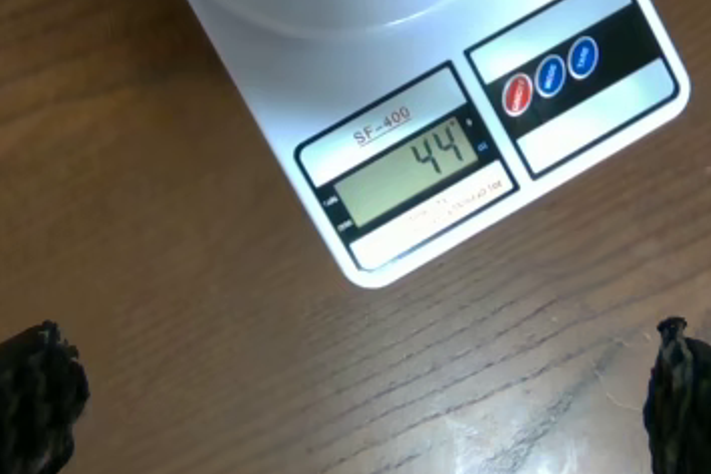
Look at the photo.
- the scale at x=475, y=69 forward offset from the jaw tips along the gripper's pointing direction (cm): 16.1
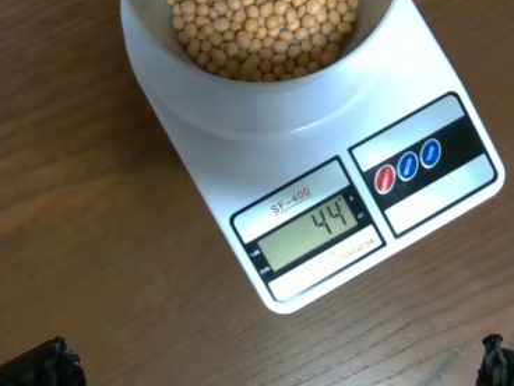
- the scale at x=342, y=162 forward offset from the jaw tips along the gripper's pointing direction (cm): 16.0
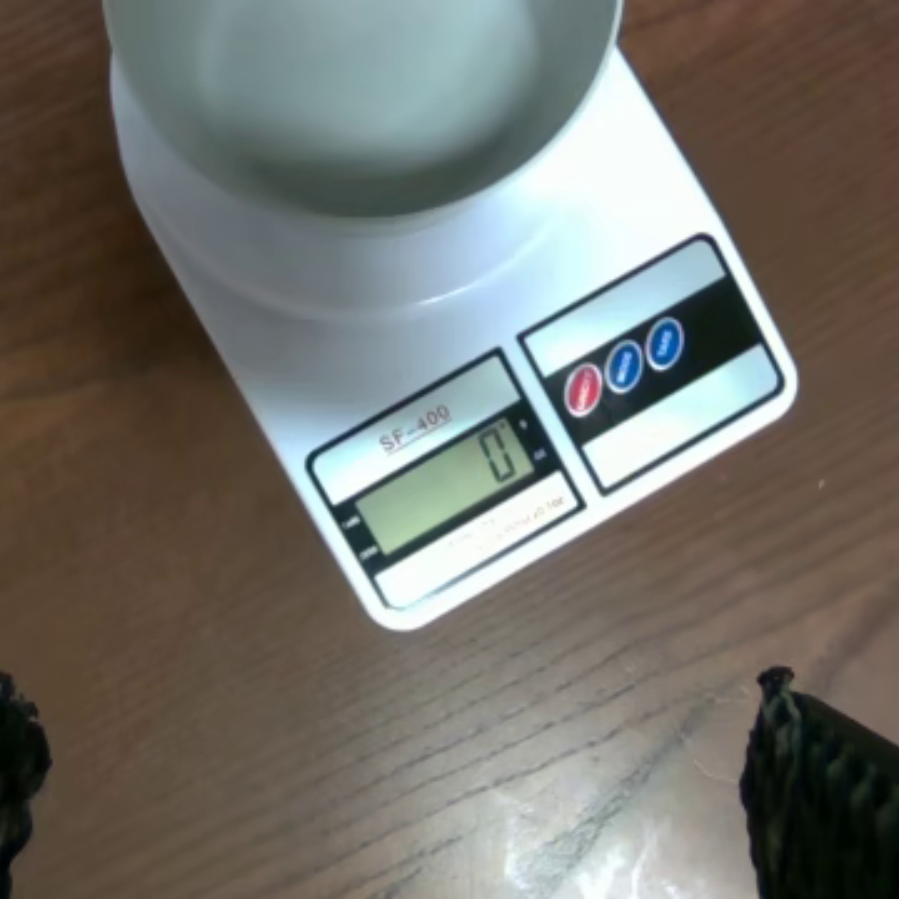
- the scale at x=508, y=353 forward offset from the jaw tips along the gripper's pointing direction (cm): 16.0
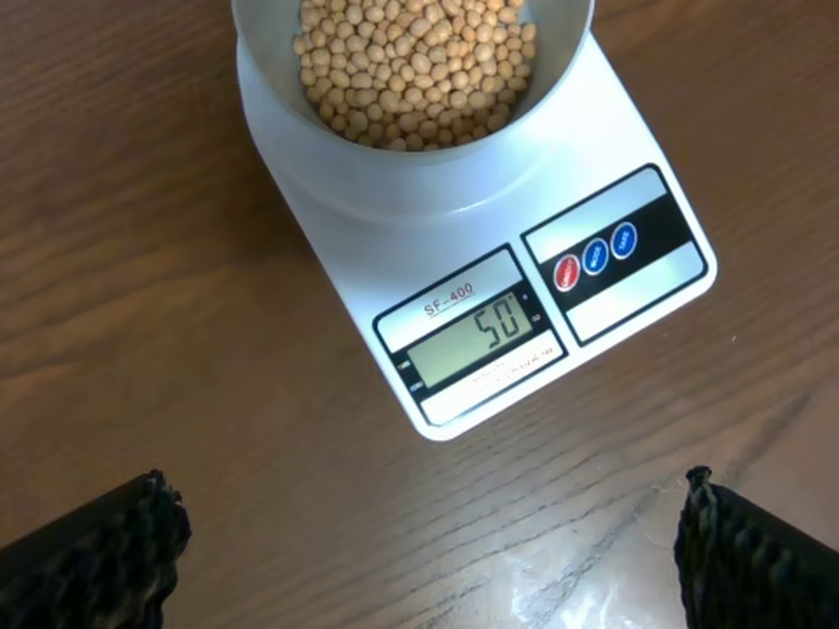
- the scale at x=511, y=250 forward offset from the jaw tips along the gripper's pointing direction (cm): 16.0
